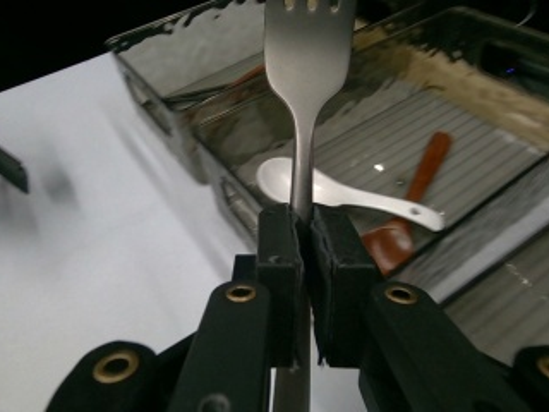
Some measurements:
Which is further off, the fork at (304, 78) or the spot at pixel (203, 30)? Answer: The spot at pixel (203, 30).
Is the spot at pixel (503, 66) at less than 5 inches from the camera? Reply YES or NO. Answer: NO.
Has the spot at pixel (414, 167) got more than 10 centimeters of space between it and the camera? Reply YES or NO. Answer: YES.
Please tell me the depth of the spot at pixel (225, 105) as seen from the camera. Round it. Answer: 27 centimeters.
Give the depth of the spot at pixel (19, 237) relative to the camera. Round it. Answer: 29 centimeters.
